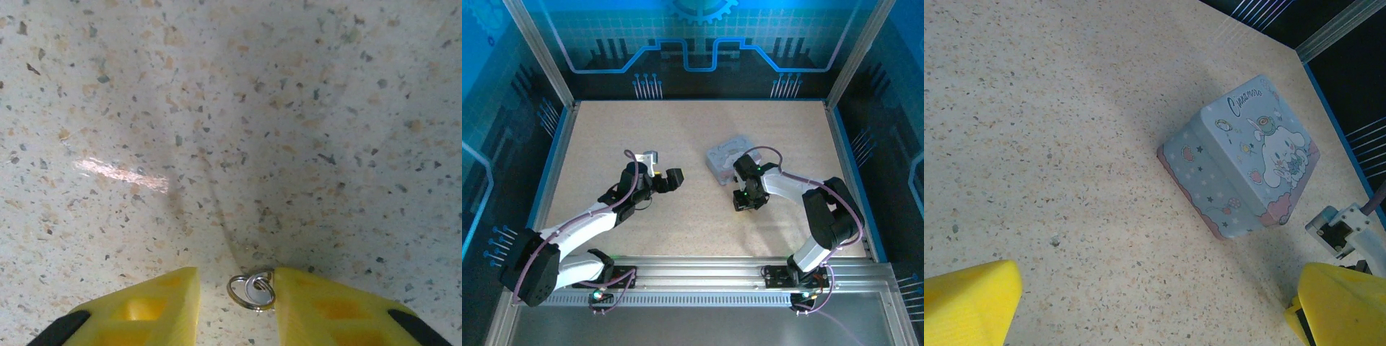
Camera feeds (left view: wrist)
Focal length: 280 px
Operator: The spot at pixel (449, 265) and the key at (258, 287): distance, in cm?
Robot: Approximately 5.9 centimetres.
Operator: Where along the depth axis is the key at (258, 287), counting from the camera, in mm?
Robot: Somewhere near 96 millimetres.
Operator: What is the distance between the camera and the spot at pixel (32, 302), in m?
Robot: Roughly 0.114 metres from the viewpoint.
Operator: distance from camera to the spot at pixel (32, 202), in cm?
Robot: It's roughly 9.5 centimetres from the lens.
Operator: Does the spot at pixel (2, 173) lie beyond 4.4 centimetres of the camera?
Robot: yes
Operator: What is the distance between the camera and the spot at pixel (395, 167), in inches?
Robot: It's 3.0 inches away.
